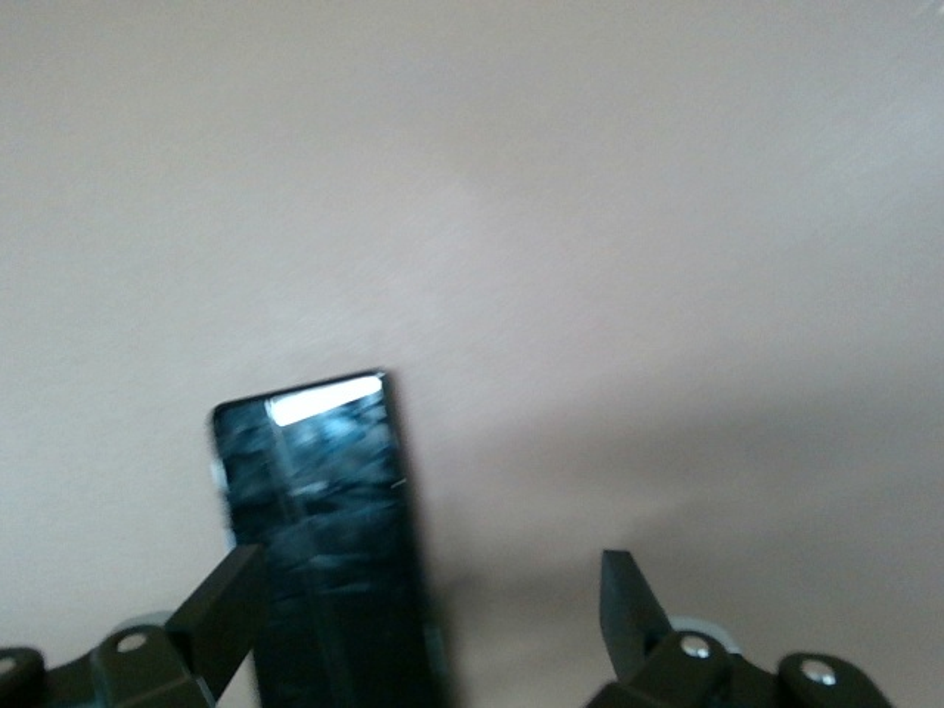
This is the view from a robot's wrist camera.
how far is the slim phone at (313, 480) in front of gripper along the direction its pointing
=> about 53mm
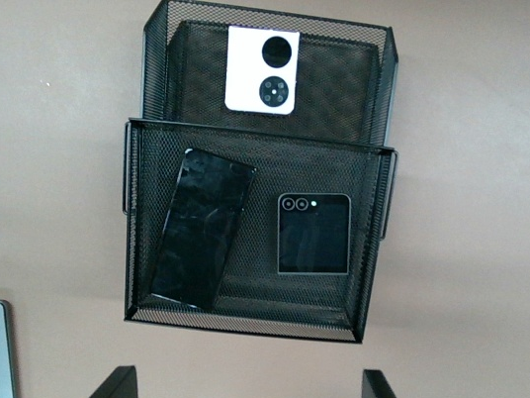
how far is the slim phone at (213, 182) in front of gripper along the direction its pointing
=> about 226mm
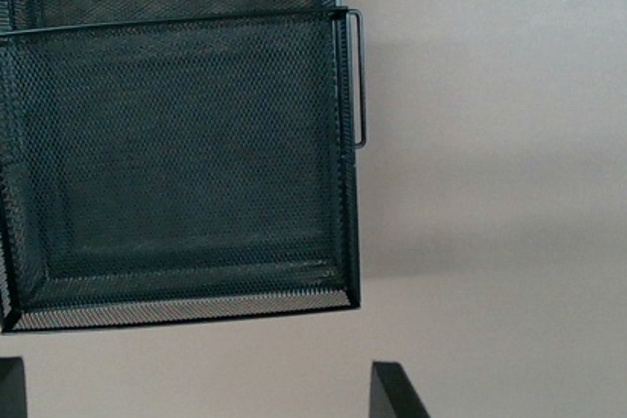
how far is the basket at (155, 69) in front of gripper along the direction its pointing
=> about 363mm
